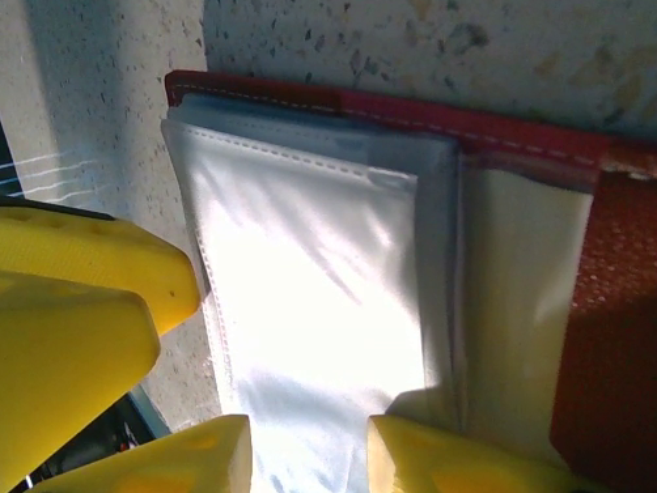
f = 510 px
How far away from the viewer does the spot at pixel (63, 381) sit? No need to be exact. Reply in plain English.

The spot at pixel (63, 381) is at a depth of 8 cm.

How far away from the viewer does the spot at pixel (249, 395) sit? No need to be exact. Reply in plain English.

The spot at pixel (249, 395) is at a depth of 13 cm.

How far away from the viewer does the spot at pixel (189, 149) sit? No need to be exact. Reply in plain English.

The spot at pixel (189, 149) is at a depth of 11 cm.

How far away from the viewer does the spot at pixel (254, 103) sit? No need to be exact. Reply in plain English.

The spot at pixel (254, 103) is at a depth of 10 cm.

